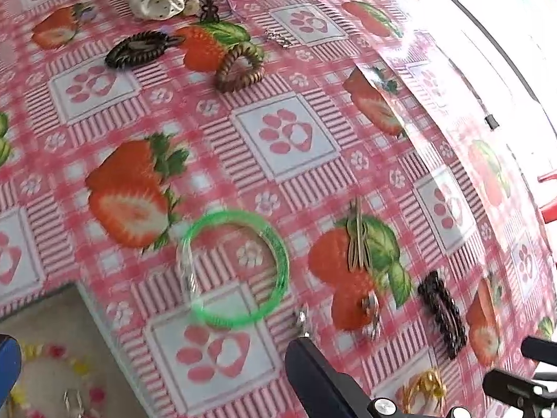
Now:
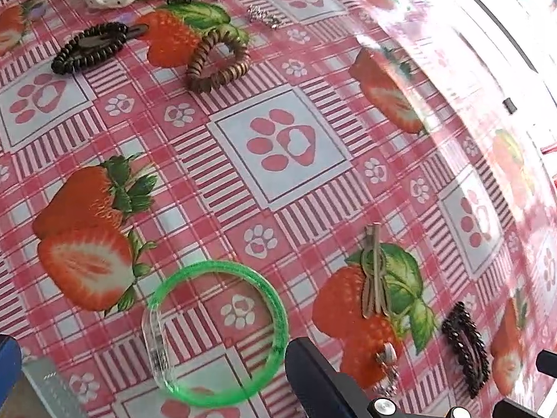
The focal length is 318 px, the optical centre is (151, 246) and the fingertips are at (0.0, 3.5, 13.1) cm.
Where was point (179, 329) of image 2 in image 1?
[203, 265]
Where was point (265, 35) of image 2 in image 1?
[278, 53]
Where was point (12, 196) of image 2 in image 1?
[67, 158]
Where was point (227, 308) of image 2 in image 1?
[241, 251]
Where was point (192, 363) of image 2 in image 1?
[212, 293]
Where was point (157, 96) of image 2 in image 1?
[191, 93]
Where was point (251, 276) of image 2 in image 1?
[260, 229]
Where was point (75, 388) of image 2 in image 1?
[111, 315]
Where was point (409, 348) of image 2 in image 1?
[390, 302]
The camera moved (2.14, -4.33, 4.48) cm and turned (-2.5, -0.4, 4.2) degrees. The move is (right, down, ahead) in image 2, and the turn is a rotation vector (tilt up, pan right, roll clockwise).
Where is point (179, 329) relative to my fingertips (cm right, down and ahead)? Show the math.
In image 1: (203, 265)
Lens distortion: small
Corrected for the turn = (203, 265) rotated by (2.5, 0.4, -4.2) degrees = (206, 247)
Shift in y = 247 - 329 = -82 px
Pixels from centre = 247 - 246 = 1 px
Depth = (focal length * move down - pixels from centre * move ahead) / shift = (318 * (-4.33) - 1 * 4.48) / (-82) = (-1376.94 - 4.48) / (-82) = -1381.42 / (-82) = 16.8 cm
Right of the camera = (x - centre x) * depth / focal length = (179 - 151) * 16.8 / 318 = 1.5 cm
Down from the camera = (y - centre y) * depth / focal length = (329 - 246) * 16.8 / 318 = 4.4 cm
Offset = (right, down, depth) - fingertips = (1.5, 4.4, 16.8) - (0.0, 3.5, 13.1) = (1.5, 0.9, 3.7) cm
Between the fingers? no
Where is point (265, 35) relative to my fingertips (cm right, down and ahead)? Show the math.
In image 1: (278, 53)
Lens distortion: too large to triangulate
Estimated depth ≈ 19.5 cm
Right of the camera ≈ 8.9 cm
Down from the camera ≈ -16.3 cm
Offset = (right, down, depth) - fingertips = (8.9, -16.3, 19.5) - (0.0, 3.5, 13.1) = (8.9, -19.8, 6.4) cm
Between the fingers? no
